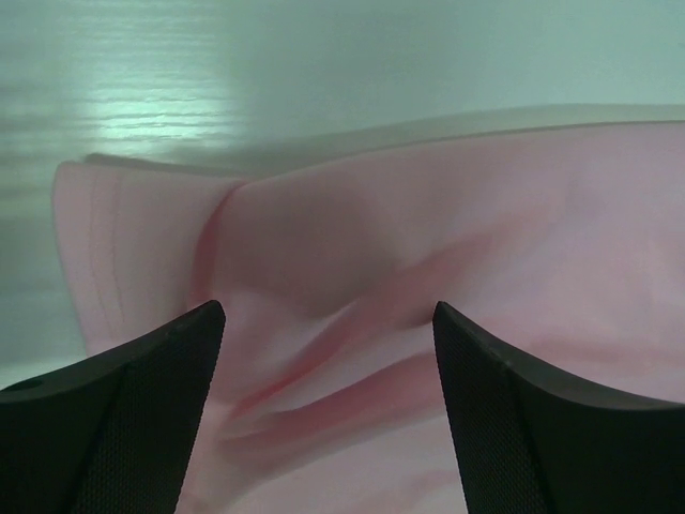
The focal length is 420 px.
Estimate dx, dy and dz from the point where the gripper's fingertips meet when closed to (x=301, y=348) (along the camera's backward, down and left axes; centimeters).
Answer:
(-1.9, 1.8, 1.0)

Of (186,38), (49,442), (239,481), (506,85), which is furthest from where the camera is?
(239,481)

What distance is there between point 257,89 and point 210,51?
0.062 ft

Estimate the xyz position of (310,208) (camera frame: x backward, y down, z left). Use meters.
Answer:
(-0.152, -0.019, 0.011)

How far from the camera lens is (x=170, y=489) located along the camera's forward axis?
0.10 m

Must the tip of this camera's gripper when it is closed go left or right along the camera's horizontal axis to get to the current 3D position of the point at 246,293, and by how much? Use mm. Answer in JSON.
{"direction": "left", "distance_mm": 30}

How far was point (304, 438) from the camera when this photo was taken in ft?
0.58

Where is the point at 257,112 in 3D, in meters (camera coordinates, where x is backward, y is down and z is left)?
(-0.148, -0.052, 0.030)

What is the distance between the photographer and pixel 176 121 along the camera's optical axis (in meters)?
0.14

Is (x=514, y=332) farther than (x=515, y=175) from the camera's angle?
Yes

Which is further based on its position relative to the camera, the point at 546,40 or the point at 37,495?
the point at 546,40

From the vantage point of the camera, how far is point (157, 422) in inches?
3.82

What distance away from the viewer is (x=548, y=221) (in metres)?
0.18

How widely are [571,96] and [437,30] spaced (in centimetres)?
6.2

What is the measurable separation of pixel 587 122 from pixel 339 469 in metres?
0.20

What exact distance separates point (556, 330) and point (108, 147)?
8.18 inches

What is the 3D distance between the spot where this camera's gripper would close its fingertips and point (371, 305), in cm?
2.5

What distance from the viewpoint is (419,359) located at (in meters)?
0.18

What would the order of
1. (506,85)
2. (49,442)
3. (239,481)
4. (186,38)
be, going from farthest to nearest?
(239,481) > (506,85) > (186,38) > (49,442)

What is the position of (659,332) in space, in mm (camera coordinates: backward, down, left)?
(-216, 37, -165)

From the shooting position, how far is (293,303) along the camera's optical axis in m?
0.16

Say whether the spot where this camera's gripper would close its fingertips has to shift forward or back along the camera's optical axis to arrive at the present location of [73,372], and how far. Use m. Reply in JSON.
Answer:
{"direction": "back", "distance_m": 0.065}

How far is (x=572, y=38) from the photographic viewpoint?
6.19 inches

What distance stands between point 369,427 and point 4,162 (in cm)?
16.8

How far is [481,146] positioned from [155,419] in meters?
0.14

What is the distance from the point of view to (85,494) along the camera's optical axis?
0.239 feet

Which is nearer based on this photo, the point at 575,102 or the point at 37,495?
the point at 37,495
